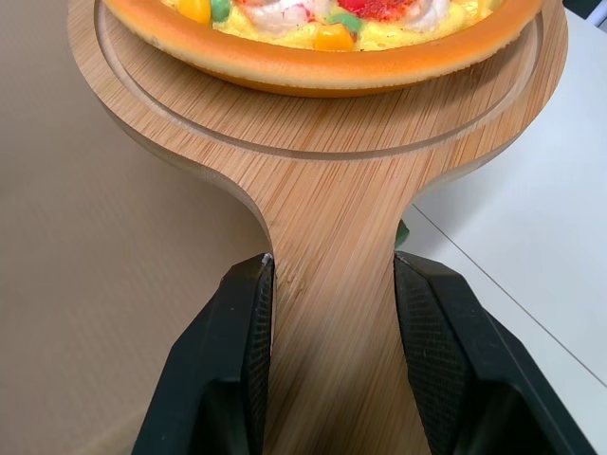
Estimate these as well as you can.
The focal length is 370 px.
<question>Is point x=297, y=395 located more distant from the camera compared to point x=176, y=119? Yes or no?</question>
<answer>No</answer>
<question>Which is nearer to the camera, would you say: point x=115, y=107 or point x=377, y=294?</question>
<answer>Point x=377, y=294</answer>
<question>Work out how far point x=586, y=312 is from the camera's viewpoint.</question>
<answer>23.0 cm</answer>
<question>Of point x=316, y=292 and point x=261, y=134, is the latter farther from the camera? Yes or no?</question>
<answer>Yes</answer>
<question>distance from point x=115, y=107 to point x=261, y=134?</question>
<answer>5.1 cm</answer>
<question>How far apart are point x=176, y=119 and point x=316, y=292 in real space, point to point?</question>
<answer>7.3 cm</answer>
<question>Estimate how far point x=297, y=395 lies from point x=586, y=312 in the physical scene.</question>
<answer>23.0 cm</answer>
